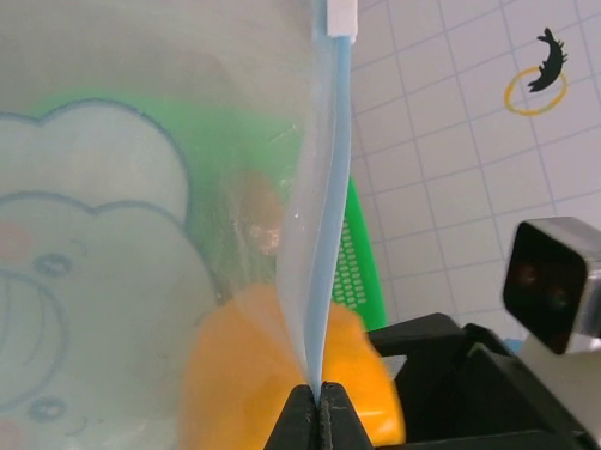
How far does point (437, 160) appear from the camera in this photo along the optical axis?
0.724 m

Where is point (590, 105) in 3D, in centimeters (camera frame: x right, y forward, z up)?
(38.8, 62.0, 15.9)

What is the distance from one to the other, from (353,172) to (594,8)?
40.0 centimetres

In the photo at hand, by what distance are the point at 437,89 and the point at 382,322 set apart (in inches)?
15.54

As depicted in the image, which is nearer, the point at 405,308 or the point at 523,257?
the point at 523,257

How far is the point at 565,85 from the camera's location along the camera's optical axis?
2.084 ft

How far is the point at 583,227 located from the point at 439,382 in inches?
3.58

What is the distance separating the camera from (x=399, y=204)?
0.755m

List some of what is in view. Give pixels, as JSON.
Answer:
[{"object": "zipper", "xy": [329, 174]}]

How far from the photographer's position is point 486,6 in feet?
2.261

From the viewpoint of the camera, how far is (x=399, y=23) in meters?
0.758

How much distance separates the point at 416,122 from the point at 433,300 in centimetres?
28.1

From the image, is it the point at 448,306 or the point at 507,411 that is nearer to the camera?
the point at 507,411

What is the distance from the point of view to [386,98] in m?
0.768

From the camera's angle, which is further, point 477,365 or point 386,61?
point 386,61

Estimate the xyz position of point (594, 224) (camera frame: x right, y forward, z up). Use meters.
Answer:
(0.394, 0.615, 0.001)

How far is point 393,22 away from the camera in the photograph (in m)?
0.763

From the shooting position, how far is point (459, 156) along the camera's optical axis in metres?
0.708
